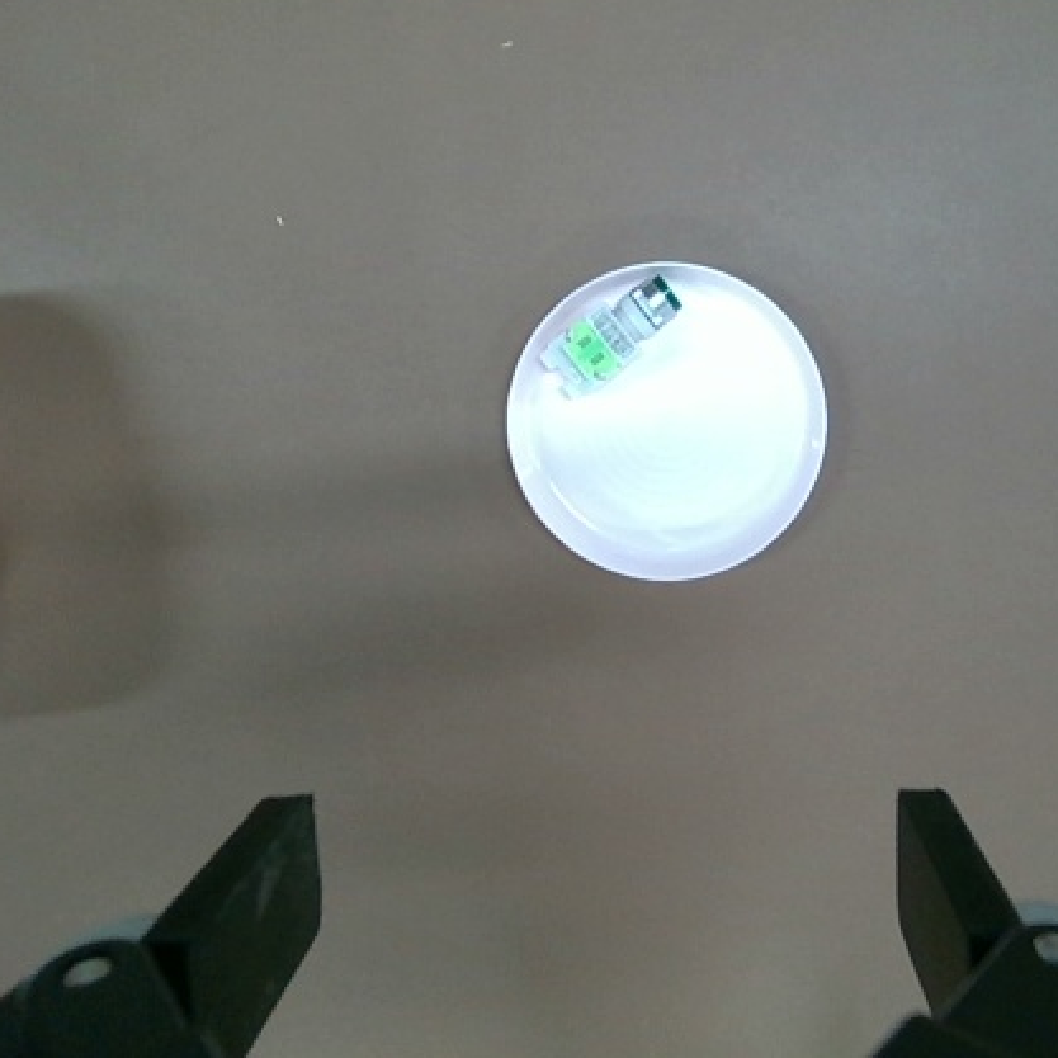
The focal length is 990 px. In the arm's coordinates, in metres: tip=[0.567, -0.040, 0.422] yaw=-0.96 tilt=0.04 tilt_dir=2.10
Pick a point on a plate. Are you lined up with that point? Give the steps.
Plate: at (671, 473)
Going straight down, the gripper lands at: (677, 473)
Error right in the image ~ -0.004 m
Error up in the image ~ 0.000 m
Image right, in the arm's axes = (cos(yaw), sin(yaw)) = (cos(-0.96), sin(-0.96)) = (0.574, -0.819)
Image up, in the arm's axes = (-sin(yaw), cos(yaw)) = (0.819, 0.574)
Move = error right * image right + error up * image up = -0.004 * (0.574, -0.819) + 0.000 * (0.819, 0.574) = (-0.002, 0.003) m
New position = tip + move = (0.567, -0.040) + (-0.002, 0.003) = (0.565, -0.037) m
Distance to move = sqrt((-0.002)**2 + 0.003**2) = 0.004 m
Lined up (within 0.02 m)? 0.004 < 0.02, so yes
